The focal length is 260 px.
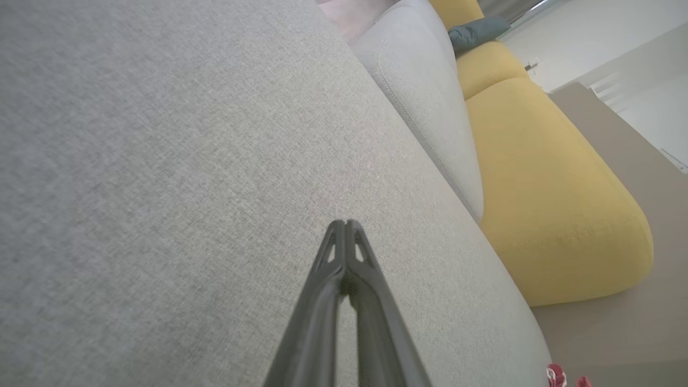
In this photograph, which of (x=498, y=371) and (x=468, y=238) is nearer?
(x=498, y=371)

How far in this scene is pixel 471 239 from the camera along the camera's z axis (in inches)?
15.40

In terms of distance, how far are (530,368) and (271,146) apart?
1.628 ft

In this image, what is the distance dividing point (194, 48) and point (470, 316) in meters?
0.34

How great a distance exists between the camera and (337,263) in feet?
0.26

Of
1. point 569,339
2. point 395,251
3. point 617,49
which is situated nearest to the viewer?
point 395,251

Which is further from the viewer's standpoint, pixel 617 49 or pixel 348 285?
pixel 617 49

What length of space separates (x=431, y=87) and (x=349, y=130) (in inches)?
22.75

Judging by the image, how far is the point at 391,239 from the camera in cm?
22.8

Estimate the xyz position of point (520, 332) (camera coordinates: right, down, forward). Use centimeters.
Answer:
(28.4, 20.6, 41.1)

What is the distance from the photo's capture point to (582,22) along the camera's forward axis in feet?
6.05

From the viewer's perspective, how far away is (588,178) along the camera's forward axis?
27.11 inches

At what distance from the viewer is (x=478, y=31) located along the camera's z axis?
1.97m

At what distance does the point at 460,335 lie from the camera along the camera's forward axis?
25.7cm

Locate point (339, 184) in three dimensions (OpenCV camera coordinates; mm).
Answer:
(-3, -16, 205)

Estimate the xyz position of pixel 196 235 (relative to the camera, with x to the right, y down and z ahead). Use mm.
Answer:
(-69, 14, 122)

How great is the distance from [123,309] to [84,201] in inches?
1.76

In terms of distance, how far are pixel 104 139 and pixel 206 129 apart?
45 mm

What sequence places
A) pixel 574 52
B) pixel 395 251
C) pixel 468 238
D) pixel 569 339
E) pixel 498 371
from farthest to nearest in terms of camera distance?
pixel 574 52 > pixel 569 339 > pixel 468 238 > pixel 498 371 > pixel 395 251

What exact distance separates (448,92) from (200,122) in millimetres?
899

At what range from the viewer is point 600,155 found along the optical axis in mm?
1034

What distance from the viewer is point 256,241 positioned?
14.1cm
